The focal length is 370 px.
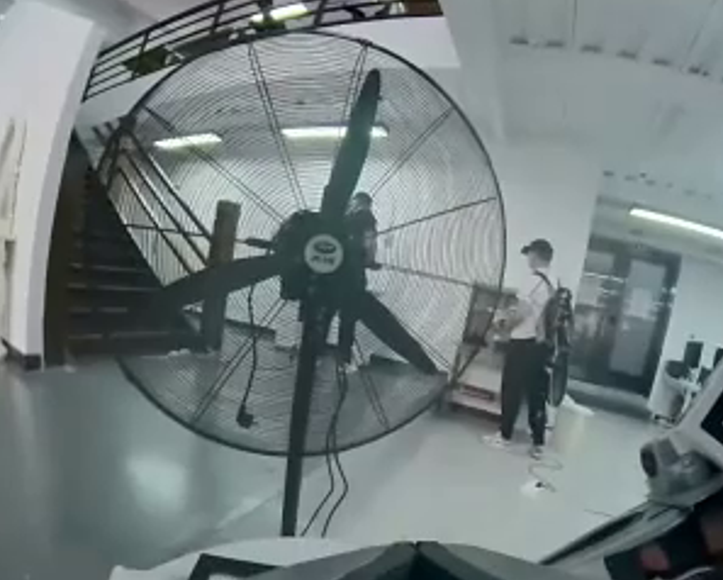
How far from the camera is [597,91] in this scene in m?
2.357

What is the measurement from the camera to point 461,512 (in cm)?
174.3

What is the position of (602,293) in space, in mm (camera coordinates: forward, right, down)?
(3930, 2913, -42)

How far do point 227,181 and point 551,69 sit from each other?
2780mm

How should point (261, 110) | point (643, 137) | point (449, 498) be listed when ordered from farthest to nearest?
point (643, 137) → point (449, 498) → point (261, 110)

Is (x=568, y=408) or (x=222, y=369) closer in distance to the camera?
(x=222, y=369)

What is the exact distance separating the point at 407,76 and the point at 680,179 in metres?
3.846

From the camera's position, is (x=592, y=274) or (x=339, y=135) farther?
(x=592, y=274)

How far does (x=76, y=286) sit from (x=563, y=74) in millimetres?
3897

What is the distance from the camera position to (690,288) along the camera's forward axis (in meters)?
3.474

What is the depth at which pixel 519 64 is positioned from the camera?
2430 millimetres

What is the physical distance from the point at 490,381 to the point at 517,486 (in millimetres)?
1275

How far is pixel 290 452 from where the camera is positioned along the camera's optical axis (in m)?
0.703

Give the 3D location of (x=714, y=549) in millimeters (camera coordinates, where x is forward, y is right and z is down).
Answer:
(93, 158, 111)

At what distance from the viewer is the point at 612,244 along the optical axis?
391.9 centimetres

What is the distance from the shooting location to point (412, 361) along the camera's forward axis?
726 millimetres

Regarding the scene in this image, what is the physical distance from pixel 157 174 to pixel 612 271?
4.731 metres

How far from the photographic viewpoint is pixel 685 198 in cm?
312.7

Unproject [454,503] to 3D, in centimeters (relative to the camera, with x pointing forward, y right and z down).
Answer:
(184.9, 52.3, 123.2)

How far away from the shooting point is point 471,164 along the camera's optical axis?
695 millimetres

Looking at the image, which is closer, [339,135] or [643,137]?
[339,135]

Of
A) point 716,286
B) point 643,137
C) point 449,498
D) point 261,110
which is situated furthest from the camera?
point 716,286

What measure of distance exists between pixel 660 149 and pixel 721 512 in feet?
12.537
